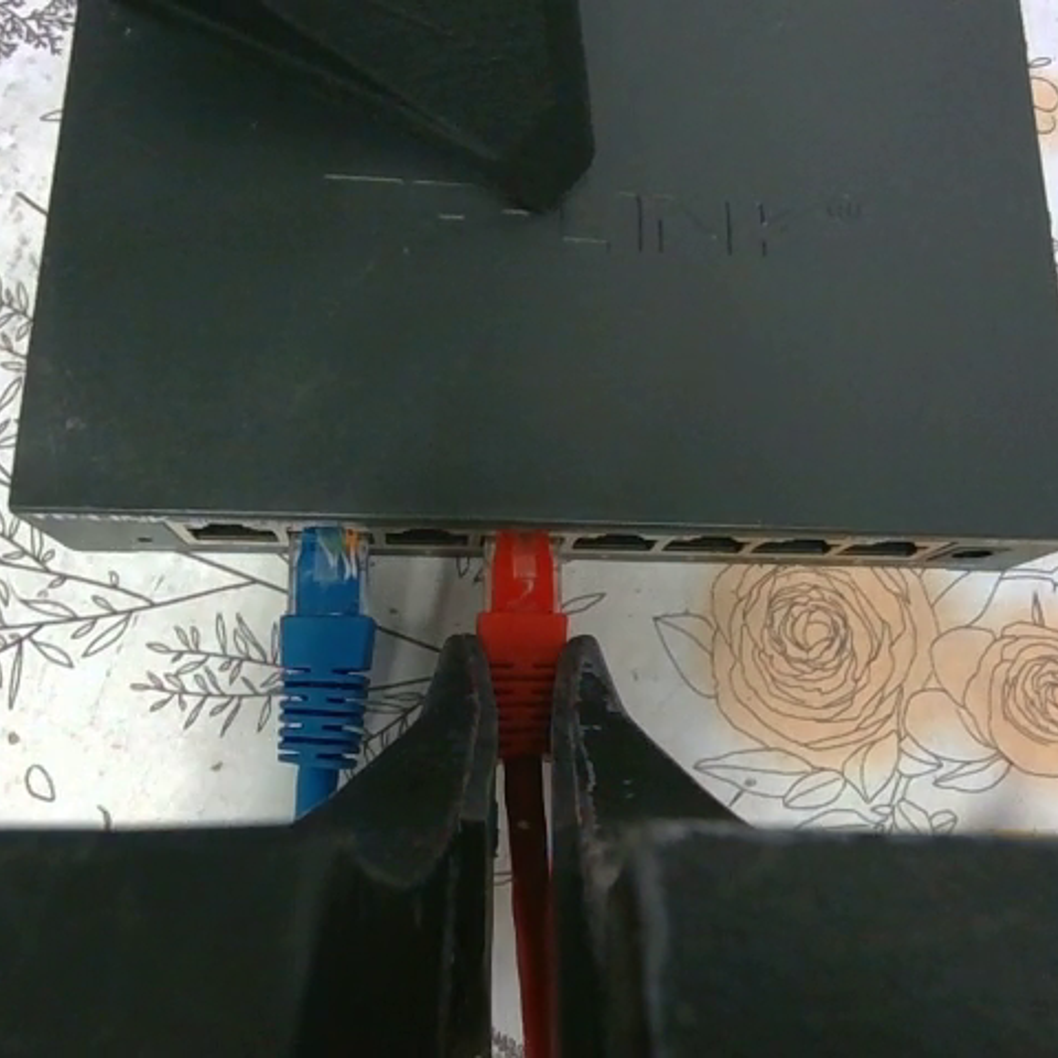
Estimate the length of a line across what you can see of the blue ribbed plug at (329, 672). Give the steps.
True span: about 1.2 cm
Edge pixels: (284, 671), (368, 673)
Span in the image = sqrt((368 - 284)^2 + (673 - 671)^2) = 84 px
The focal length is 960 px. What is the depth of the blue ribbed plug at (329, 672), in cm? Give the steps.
Depth = focal length * true span / span in the image = 960 * 1.2 / 84 = 13.7 cm
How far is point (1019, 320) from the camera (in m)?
0.150
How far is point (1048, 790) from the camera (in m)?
0.160
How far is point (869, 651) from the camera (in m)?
0.162
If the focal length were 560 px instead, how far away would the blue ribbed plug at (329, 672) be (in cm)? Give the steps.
Depth = focal length * true span / span in the image = 560 * 1.2 / 84 = 8.0 cm
